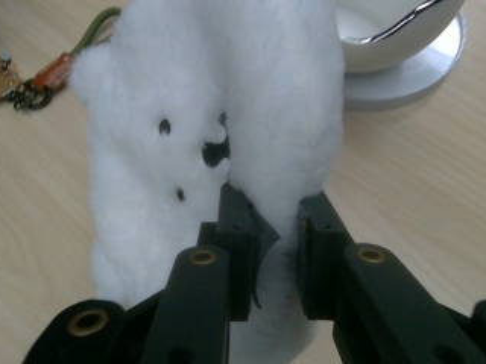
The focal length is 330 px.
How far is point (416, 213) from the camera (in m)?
0.218
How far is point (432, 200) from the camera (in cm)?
22.0
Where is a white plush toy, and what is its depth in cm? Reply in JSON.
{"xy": [213, 70], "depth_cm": 9.0}
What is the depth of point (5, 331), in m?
0.206
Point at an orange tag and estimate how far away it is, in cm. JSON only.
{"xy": [52, 78], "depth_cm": 27.3}
